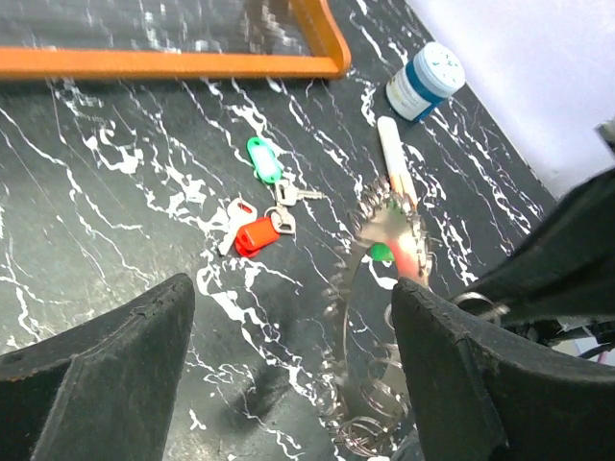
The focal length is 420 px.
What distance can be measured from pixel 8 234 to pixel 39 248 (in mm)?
20

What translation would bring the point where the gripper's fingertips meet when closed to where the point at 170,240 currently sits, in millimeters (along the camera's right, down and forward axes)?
(-98, -12, 163)

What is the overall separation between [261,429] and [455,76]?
1.403ft

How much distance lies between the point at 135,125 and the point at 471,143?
0.448 m

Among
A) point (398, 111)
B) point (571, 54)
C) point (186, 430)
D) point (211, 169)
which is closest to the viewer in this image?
point (186, 430)

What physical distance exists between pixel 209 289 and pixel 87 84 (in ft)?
0.619

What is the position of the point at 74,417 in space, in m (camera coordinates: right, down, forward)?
(-0.039, 0.032, 0.068)

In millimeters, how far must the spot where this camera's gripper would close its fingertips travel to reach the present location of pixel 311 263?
221

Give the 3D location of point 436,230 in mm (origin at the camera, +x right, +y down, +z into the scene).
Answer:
(147, 1, 475)

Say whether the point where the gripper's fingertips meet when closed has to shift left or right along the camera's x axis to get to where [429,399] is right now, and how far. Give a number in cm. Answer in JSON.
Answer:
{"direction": "right", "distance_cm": 3.7}

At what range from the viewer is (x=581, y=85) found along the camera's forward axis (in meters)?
0.590

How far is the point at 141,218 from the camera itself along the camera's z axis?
30.6 centimetres

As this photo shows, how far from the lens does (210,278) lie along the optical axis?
1.041 ft

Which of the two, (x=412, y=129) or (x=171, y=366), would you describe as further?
(x=412, y=129)

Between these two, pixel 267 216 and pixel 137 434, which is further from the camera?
pixel 267 216

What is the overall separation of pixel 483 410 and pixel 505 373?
1.2cm

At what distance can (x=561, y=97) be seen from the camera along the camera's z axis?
613 mm

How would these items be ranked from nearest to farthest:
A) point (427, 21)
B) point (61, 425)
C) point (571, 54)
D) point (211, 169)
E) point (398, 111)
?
point (61, 425) < point (211, 169) < point (398, 111) < point (571, 54) < point (427, 21)

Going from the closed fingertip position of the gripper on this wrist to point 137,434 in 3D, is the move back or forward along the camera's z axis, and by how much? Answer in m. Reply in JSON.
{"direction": "back", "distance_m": 0.053}

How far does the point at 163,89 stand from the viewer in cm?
35.8

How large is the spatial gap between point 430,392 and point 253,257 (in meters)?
0.249

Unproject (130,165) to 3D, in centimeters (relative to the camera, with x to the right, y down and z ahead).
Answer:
(-13.7, -5.0, 31.7)

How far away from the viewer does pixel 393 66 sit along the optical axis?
556mm

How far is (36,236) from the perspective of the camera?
26.6cm

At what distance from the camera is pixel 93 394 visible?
0.075 m

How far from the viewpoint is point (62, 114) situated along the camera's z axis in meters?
0.304

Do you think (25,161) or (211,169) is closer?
(25,161)
